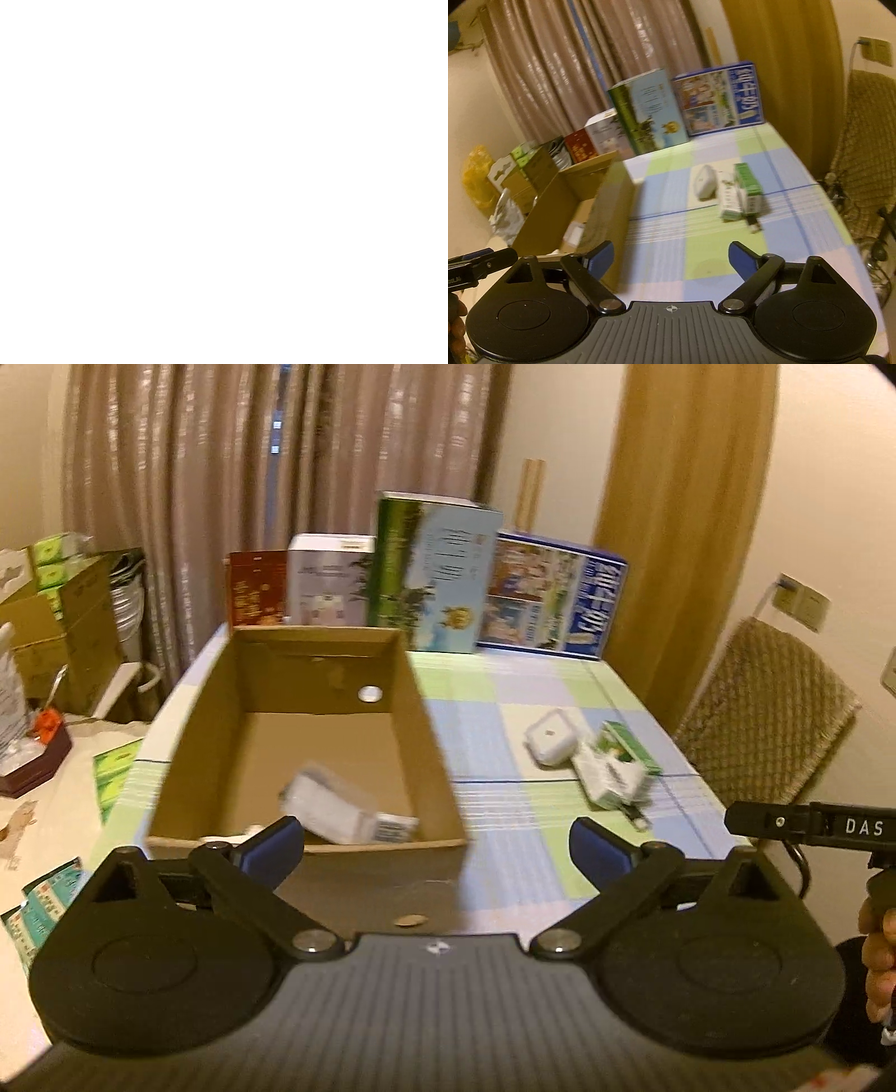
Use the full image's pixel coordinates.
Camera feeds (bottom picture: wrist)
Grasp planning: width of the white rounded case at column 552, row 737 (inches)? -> 2.8
